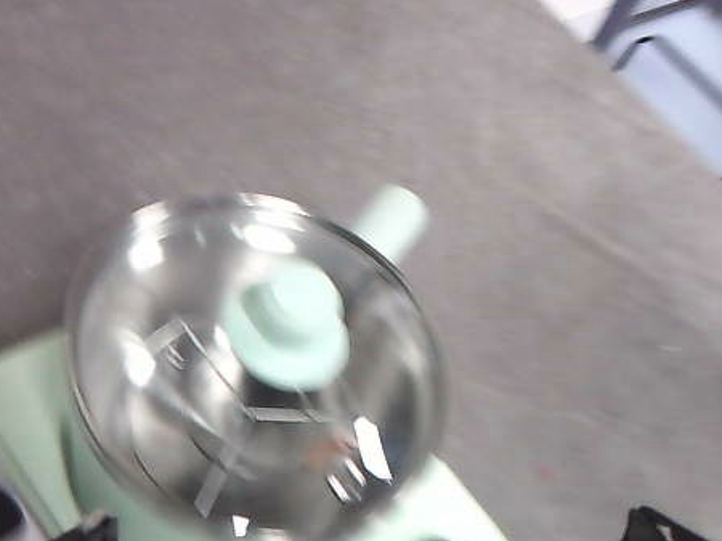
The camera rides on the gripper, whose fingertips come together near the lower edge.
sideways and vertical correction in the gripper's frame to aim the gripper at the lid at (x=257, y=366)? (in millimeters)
It's 45mm left and 28mm down.

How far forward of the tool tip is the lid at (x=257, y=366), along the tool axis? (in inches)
I'd say 6.0in.

